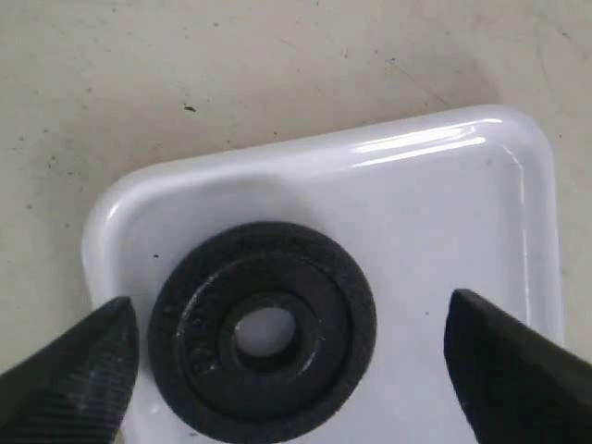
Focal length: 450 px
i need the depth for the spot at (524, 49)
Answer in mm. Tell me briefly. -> The spot at (524, 49) has a depth from the camera of 203 millimetres.
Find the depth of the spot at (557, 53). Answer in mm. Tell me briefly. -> Measured from the camera, the spot at (557, 53) is 206 millimetres away.
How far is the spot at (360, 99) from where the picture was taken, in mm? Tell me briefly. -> The camera is separated from the spot at (360, 99) by 191 millimetres.
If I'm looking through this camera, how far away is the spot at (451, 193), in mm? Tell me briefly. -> Measured from the camera, the spot at (451, 193) is 203 millimetres away.
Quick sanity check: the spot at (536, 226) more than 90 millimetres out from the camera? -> yes
